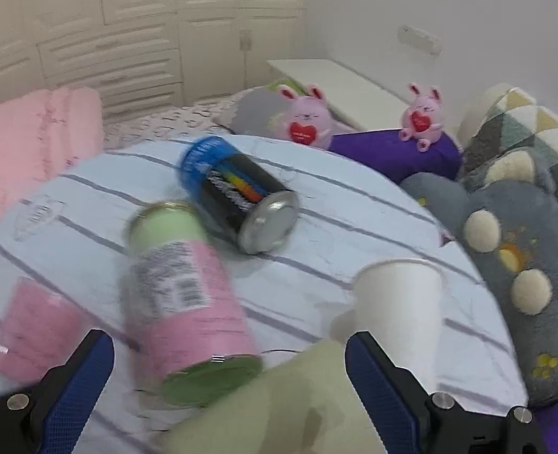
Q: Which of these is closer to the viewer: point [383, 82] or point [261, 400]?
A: Point [261, 400].
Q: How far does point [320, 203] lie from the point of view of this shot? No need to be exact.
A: 33 cm.
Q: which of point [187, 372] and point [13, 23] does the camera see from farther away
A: Point [13, 23].
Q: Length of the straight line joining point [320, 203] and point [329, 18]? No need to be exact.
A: 168 cm.
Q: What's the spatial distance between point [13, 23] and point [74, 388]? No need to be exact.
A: 195 cm.
